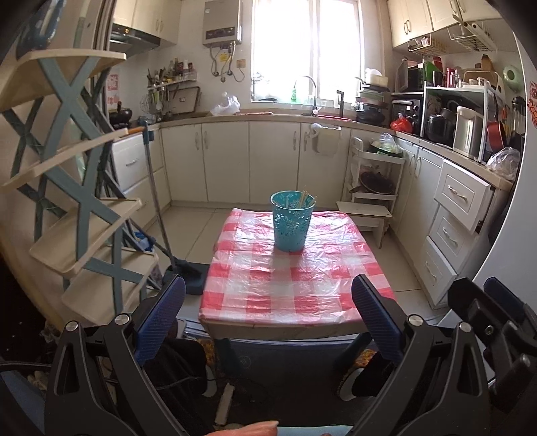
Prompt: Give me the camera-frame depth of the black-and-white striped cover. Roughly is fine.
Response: I can't see the black-and-white striped cover here.

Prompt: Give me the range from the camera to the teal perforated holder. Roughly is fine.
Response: I'd say 23 inches.

